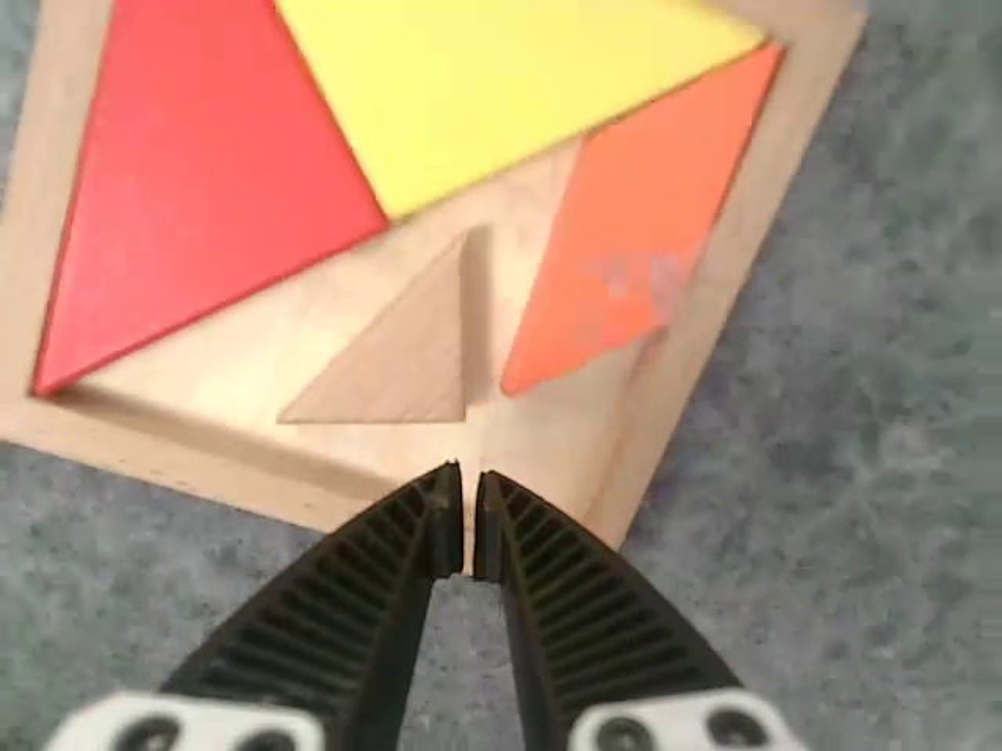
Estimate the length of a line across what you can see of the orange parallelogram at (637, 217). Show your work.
Physical size ≈ 2.7 cm
Edges: (567, 190), (705, 244)
Apparent size = √((705 - 567)² + (244 - 190)²) = 148 px
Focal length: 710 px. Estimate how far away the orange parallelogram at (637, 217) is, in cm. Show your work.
Distance from the camera = focal length · physical size / apparent size = 710 · 2.7 / 148 = 13.0 cm
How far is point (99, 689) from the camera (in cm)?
15.7
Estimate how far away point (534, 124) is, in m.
0.118
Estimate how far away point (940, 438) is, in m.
0.147
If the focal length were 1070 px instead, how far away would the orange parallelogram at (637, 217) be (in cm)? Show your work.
Distance from the camera = focal length · physical size / apparent size = 1070 · 2.7 / 148 = 19.5 cm
